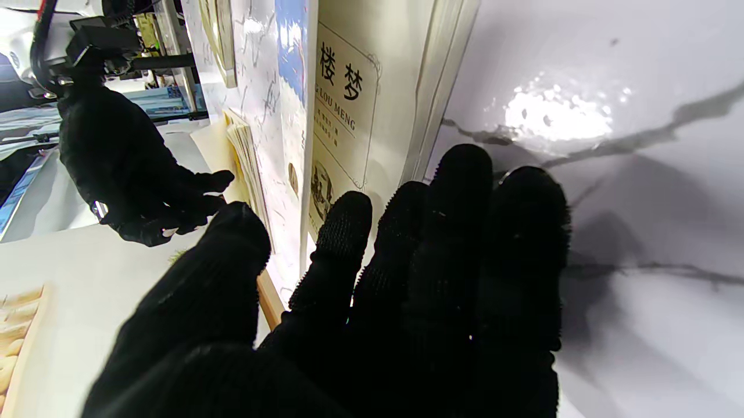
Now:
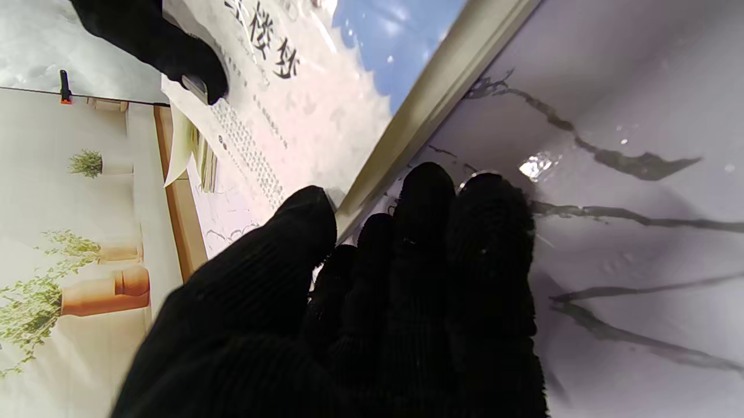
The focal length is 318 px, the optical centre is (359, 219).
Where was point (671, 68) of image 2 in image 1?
[486, 62]
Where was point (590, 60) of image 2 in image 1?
[444, 73]
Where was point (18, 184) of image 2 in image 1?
[137, 293]
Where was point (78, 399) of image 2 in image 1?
out of view
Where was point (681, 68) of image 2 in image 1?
[491, 60]
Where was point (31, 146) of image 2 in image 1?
[140, 259]
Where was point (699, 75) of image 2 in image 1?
[502, 61]
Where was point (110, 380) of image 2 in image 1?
out of view
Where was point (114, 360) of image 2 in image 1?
out of view
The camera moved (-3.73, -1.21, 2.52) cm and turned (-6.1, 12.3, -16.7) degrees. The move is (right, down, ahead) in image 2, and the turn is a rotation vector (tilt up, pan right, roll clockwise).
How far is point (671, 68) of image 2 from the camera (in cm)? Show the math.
In image 1: (486, 62)
Lens distortion: small
With the camera's turn undone = (486, 62) rotated by (6.1, -12.3, 16.7) degrees = (460, 65)
Shift in x = 460 - 671 = -211 px
Pixels from centre = 460 - 359 = 101 px
Depth = (focal length * move right - pixels from centre * move ahead) / shift = (318 * (-3.73) - 101 * 2.52) / (-211) = (-1186.14 - 254.52) / (-211) = -1440.66 / (-211) = 6.8 cm
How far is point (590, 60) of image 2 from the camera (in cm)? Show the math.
In image 1: (444, 73)
Lens distortion: small
With the camera's turn undone = (444, 73) rotated by (6.1, -12.3, 16.7) degrees = (420, 60)
Shift in x = 420 - 590 = -170 px
Pixels from centre = 420 - 359 = 61 px
Depth = (focal length * move right - pixels from centre * move ahead) / shift = (318 * (-3.73) - 61 * 2.52) / (-170) = (-1186.14 - 153.72) / (-170) = -1339.86 / (-170) = 7.9 cm
